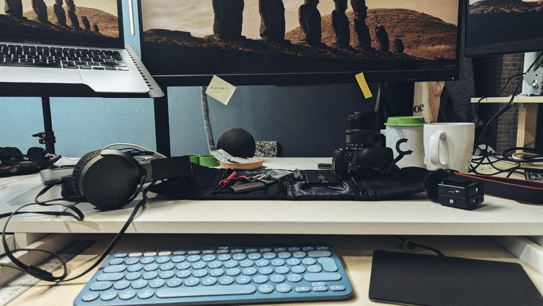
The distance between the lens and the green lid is 854 mm.
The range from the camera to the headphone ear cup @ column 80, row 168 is 607 mm.
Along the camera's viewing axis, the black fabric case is 727 mm out.
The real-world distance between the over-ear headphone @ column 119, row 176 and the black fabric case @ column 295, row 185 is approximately 314 mm.
